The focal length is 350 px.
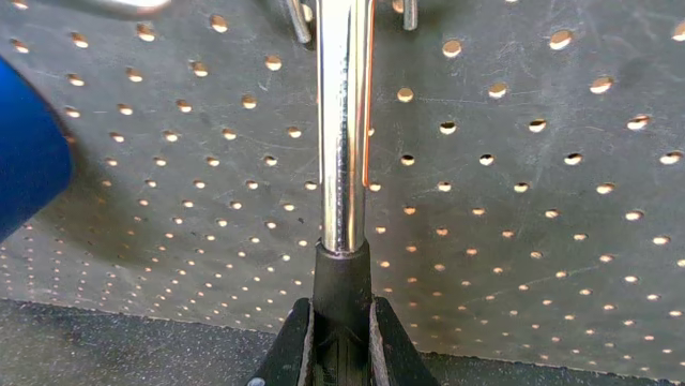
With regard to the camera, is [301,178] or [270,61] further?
[301,178]

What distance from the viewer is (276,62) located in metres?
0.110

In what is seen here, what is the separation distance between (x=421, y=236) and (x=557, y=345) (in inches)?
4.78

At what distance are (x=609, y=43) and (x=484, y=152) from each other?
0.140 feet

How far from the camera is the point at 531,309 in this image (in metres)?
0.178

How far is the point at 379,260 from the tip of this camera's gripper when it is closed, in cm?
7.6

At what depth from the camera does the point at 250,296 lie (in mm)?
232

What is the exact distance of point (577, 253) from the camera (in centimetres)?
14.2

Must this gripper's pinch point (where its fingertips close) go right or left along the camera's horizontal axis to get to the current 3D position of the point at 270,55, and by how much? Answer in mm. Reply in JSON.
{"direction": "left", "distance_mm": 22}

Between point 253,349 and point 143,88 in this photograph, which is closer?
point 143,88

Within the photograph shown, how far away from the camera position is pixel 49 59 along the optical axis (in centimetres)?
12.6

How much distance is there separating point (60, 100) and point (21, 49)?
1.9 cm

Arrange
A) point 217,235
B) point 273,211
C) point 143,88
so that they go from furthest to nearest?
point 217,235 → point 273,211 → point 143,88

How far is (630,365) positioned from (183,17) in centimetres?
27.8

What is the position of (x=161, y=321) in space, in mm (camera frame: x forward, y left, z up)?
(294, 152, -105)

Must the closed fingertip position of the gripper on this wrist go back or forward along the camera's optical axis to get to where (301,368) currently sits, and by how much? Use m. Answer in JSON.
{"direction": "back", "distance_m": 0.033}

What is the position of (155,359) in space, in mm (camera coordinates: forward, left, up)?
(272, 145, -128)

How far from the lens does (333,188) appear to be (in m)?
0.079

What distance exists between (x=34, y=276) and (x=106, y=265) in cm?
9.7

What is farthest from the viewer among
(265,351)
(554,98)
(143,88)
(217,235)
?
(265,351)

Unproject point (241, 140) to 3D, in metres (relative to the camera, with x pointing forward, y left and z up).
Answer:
(0.135, 0.038, 0.021)

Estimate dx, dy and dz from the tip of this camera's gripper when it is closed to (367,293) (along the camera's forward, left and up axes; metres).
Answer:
(-0.010, -0.007, 0.006)

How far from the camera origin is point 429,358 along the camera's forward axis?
0.236 metres

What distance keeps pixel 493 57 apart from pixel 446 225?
7.2 centimetres

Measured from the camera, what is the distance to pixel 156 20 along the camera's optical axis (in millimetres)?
108

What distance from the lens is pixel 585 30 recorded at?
8.5cm

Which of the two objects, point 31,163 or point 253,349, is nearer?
point 31,163
